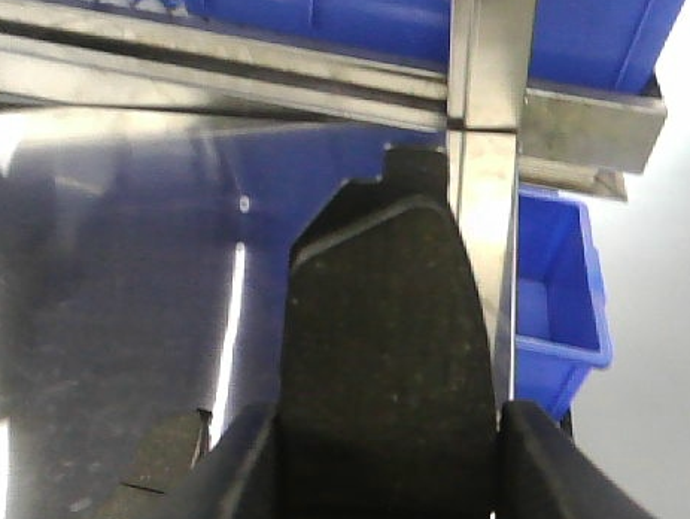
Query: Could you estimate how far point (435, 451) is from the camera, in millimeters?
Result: 113 mm.
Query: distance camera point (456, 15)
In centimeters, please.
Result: 56.9 cm.
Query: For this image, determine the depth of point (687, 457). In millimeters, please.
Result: 1324 mm.
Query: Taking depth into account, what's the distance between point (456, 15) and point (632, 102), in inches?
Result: 7.9 in.
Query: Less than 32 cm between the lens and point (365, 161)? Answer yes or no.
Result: No.
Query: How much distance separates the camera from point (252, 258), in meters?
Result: 0.510 m.
